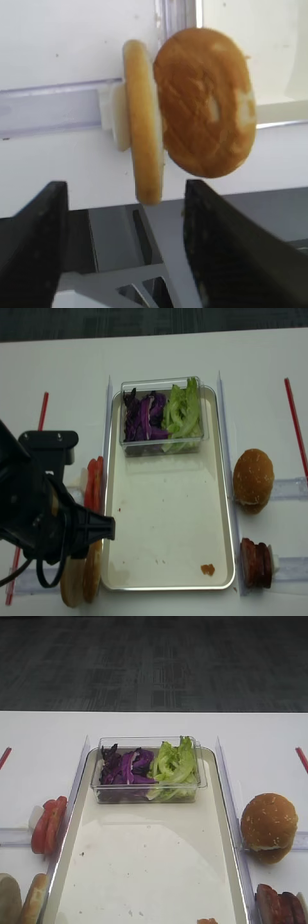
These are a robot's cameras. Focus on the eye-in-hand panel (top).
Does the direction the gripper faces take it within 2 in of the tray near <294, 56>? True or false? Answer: false
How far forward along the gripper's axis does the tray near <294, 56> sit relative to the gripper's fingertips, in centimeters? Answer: approx. 15.1 cm
